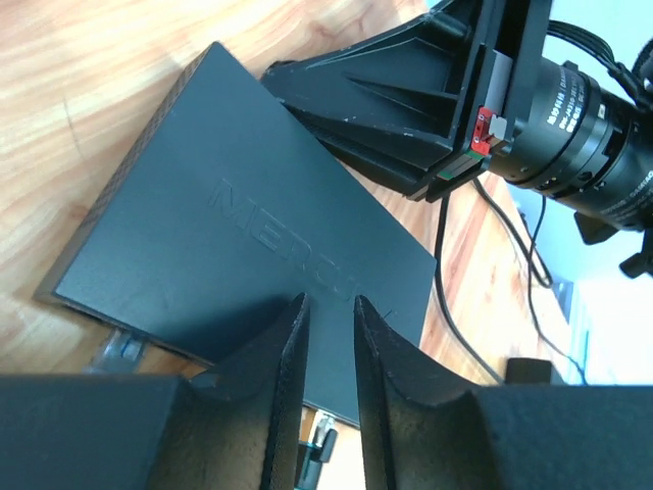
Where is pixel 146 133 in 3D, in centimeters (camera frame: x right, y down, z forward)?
(-6.1, -3.8, 13.0)

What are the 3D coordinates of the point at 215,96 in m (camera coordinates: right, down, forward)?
(-0.040, -0.052, 0.136)

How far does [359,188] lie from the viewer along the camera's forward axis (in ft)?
0.61

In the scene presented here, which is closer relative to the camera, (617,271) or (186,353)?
(186,353)

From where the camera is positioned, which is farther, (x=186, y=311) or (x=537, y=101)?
(x=537, y=101)

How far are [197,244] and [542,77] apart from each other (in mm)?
158

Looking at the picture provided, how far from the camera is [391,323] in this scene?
0.632 ft

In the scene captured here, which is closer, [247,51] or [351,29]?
[247,51]

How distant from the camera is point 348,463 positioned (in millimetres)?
197

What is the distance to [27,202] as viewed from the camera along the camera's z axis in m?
0.12

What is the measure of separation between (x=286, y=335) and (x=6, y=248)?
84mm

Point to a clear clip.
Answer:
(323, 424)

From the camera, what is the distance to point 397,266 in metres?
0.20

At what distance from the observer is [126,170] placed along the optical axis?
118 millimetres

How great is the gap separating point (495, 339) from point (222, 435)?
0.33m

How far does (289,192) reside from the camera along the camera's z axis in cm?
15.5

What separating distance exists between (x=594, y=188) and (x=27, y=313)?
230 mm

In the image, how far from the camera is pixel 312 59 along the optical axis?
0.16 meters
